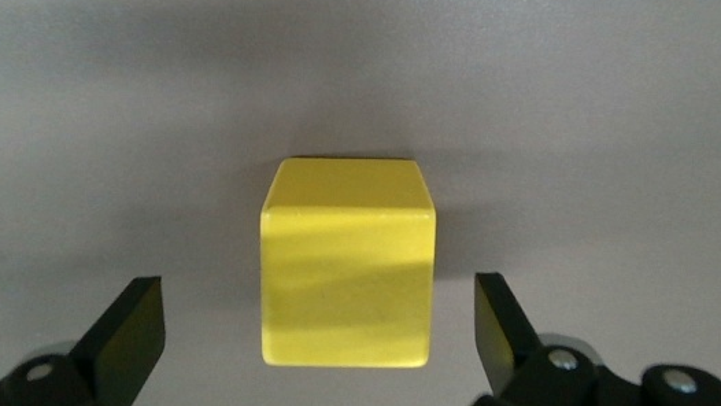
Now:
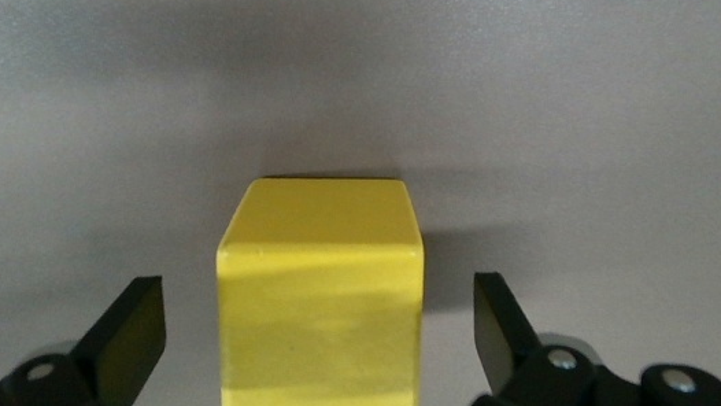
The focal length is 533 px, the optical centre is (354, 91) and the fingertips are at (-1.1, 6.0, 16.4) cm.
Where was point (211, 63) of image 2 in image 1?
[247, 57]
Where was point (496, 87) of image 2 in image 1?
[498, 79]
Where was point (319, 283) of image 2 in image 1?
[347, 240]
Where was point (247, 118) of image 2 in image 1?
[278, 105]
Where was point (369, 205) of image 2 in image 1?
[387, 179]
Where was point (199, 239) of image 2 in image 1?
[235, 211]
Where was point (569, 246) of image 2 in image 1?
[562, 221]
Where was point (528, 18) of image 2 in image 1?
[526, 19]
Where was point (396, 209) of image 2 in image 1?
[411, 183]
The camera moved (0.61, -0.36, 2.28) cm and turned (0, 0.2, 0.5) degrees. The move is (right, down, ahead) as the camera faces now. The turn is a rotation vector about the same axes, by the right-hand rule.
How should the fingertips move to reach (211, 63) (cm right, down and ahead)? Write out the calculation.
Same point in image 1: (247, 57)
Lens distortion: small
Without the rotation = (247, 57) rotated by (0, -0.2, -0.5) degrees = (245, 58)
Disparity in x = 245 - 211 = 34 px
Pixels from centre = 245 - 354 = -109 px
Depth = (focal length · move right - pixels from centre · move ahead) / disparity = (533 · 0.61 - (-109) · 2.28) / 34 = (325.13 - (-248.52)) / 34 = 573.65 / 34 = 16.9 cm
Right of the camera = (x - centre x) · depth / focal length = (211 - 354) · 16.9 / 533 = -4.5 cm
Down from the camera = (y - centre y) · depth / focal length = (63 - 91) · 16.9 / 533 = -0.9 cm
Offset = (right, down, depth) - fingertips = (-4.5, -0.9, 16.9) - (-1.1, 6.0, 16.4) = (-3.4, -6.9, 0.5) cm
Is that point where the fingertips would close? no
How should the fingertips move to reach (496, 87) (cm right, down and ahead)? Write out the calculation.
Same point in image 1: (498, 79)
Lens distortion: small
Without the rotation = (498, 79) rotated by (0, -0.2, -0.5) degrees = (496, 78)
Disparity in y = 78 - 87 = -9 px, too small to triangulate
Depth by eye ≈ 16.3 cm
Right of the camera = (x - centre x) · depth / focal length = (496 - 354) · 16.3 / 533 = 4.3 cm
Down from the camera = (y - centre y) · depth / focal length = (87 - 91) · 16.3 / 533 = -0.1 cm
Offset = (right, down, depth) - fingertips = (4.3, -0.1, 16.3) - (-1.1, 6.0, 16.4) = (5.4, -6.1, -0.1) cm
Is that point where the fingertips would close? no
